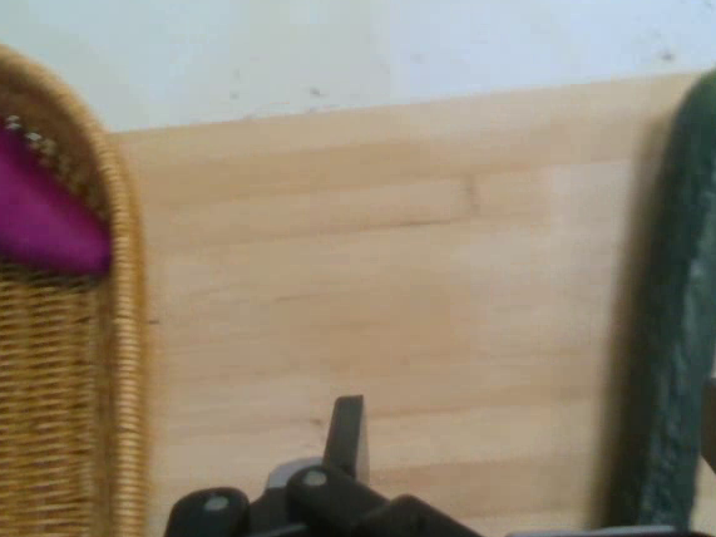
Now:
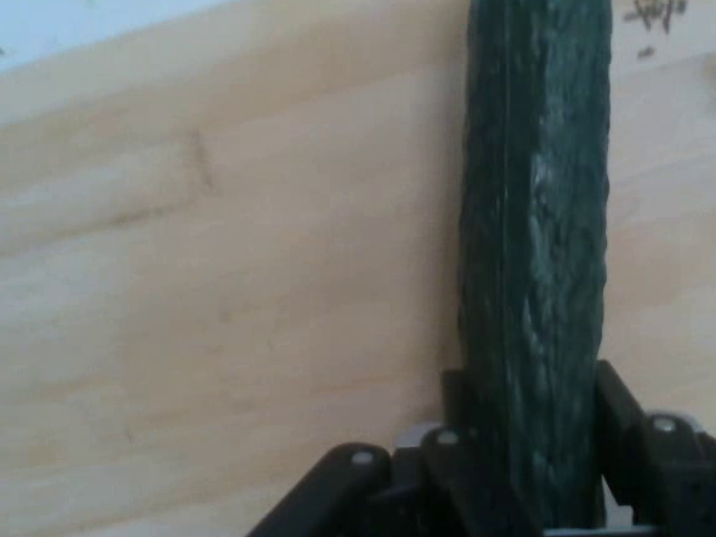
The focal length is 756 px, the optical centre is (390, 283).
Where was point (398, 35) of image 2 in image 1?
[613, 134]
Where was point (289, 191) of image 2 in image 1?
[528, 223]
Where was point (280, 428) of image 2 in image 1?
[507, 376]
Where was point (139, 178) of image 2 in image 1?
[426, 197]
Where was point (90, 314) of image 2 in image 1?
[385, 280]
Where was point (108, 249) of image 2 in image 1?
[401, 240]
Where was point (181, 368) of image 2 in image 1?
[443, 326]
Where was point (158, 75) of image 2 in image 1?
[446, 132]
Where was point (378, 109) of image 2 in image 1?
[594, 180]
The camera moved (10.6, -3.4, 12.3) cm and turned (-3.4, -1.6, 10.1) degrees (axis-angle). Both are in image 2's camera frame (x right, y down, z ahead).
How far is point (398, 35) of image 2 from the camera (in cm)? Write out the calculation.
In image 1: (613, 134)
Lens distortion: small
With the camera's turn undone = (613, 134) rotated by (3.4, 1.6, -10.1) degrees = (605, 46)
Parallax in x = 605 − 398 = 207 px
Pixels from centre = 605 − 390 = 215 px
Depth = (focal length × move right − pixels from centre × move ahead) ÷ parallax = (756 × 10.6 − 215 × 12.3) ÷ 207 = (8013.6 − 2644.5) ÷ 207 = 5369.1 ÷ 207 = 25.9 cm
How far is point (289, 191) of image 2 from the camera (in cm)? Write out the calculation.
In image 1: (528, 223)
Lens distortion: small
With the camera's turn undone = (528, 223) rotated by (3.4, 1.6, -10.1) degrees = (534, 152)
Parallax in x = 534 − 289 = 245 px
Pixels from centre = 534 − 390 = 144 px
Depth = (focal length × move right − pixels from centre × move ahead) ÷ parallax = (756 × 10.6 − 144 × 12.3) ÷ 245 = (8013.6 − 1771.2) ÷ 245 = 6242.4 ÷ 245 = 25.5 cm
